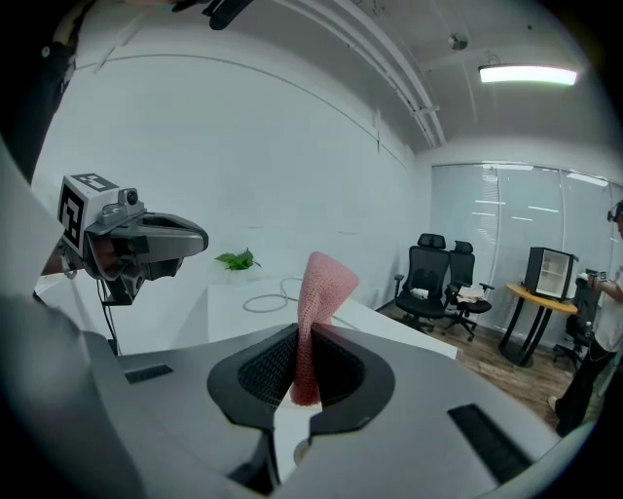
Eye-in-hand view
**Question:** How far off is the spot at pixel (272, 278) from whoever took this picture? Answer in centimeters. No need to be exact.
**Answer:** 91cm

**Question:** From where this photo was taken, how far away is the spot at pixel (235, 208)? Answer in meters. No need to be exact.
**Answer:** 0.73m

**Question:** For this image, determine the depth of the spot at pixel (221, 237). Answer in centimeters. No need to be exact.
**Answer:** 72cm

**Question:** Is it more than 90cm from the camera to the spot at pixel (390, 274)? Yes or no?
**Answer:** yes

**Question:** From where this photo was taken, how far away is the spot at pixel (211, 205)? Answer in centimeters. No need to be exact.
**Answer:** 66cm

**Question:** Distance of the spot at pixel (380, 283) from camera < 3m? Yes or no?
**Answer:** yes

